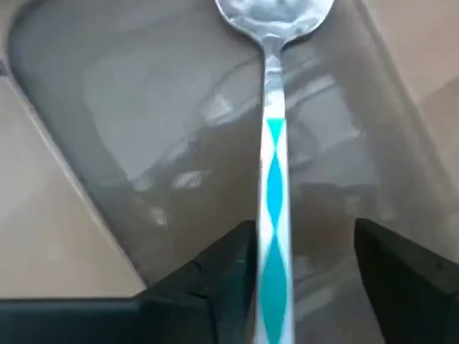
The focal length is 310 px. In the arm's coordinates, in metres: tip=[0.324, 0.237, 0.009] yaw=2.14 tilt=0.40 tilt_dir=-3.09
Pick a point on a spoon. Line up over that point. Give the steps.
Spoon: pixel (274, 22)
Going straight down, the gripper lands at: (296, 225)
Offset right in the picture ≈ -0.010 m
Offset up in the picture ≈ 0.072 m
Picture right, in the arm's axes = (cos(yaw), sin(yaw)) = (cos(2.14), sin(2.14)) = (-0.539, 0.842)
Picture up, in the arm's axes = (-sin(yaw), cos(yaw)) = (-0.842, -0.539)
Move = offset right · picture right + offset up · picture up = -0.010 · (-0.539, 0.842) + 0.072 · (-0.842, -0.539) = (-0.055, -0.047) m
New position = tip + move = (0.324, 0.237) + (-0.055, -0.047) = (0.269, 0.190) m
Distance to move = √((-0.055)² + (-0.047)²) = 0.072 m
Lined up before moving (within 0.02 m)? 0.072 ≥ 0.02, so no
